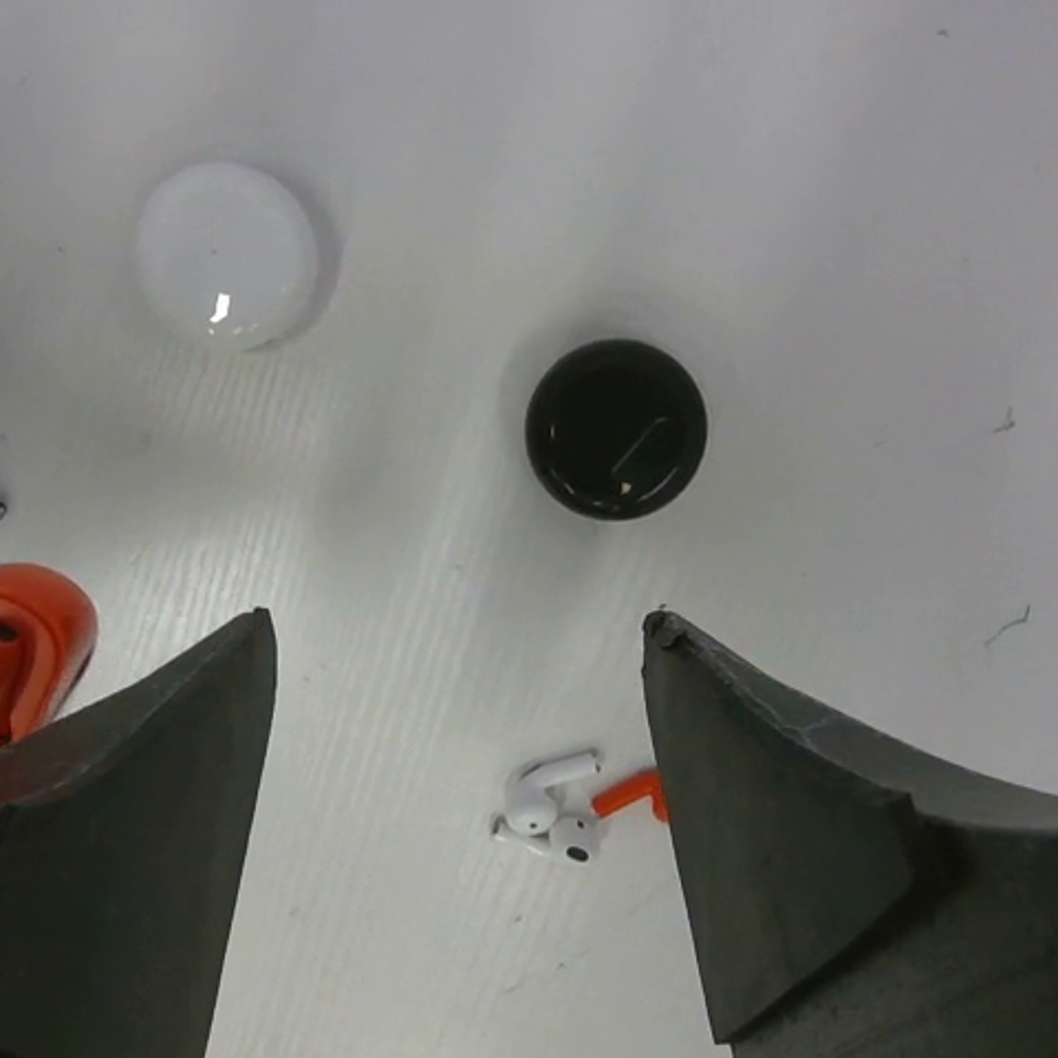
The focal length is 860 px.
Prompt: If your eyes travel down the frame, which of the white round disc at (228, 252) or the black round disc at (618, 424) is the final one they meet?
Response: the black round disc

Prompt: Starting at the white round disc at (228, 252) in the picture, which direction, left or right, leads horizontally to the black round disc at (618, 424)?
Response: right

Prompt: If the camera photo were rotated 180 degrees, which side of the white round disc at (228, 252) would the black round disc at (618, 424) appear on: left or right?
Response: left

